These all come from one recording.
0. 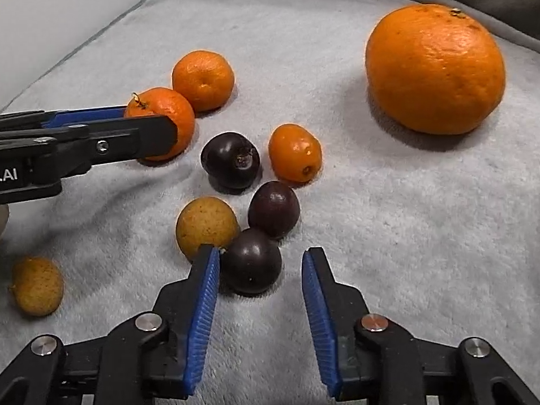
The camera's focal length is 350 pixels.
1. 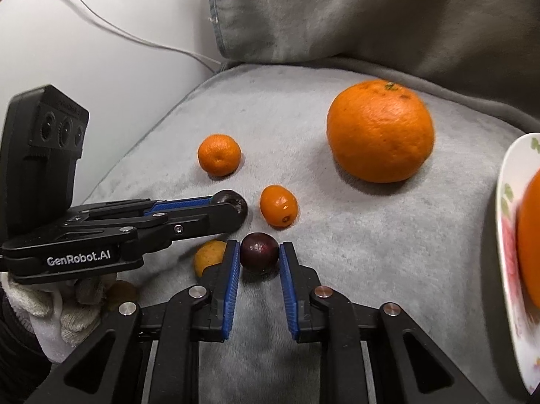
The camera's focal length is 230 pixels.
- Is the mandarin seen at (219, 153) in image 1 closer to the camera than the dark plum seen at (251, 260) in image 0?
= No
